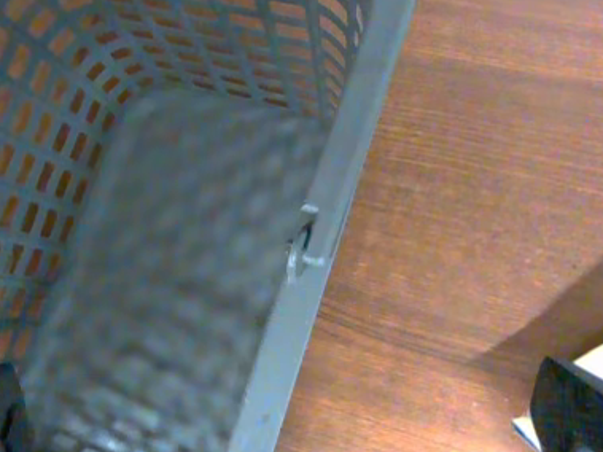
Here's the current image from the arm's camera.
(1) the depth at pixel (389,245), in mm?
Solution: 470
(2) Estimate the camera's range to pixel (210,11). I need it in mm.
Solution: 352
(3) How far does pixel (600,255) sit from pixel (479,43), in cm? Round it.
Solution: 22
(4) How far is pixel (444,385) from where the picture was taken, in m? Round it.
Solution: 0.44
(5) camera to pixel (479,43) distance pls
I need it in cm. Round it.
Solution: 49
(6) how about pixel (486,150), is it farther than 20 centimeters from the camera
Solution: Yes.
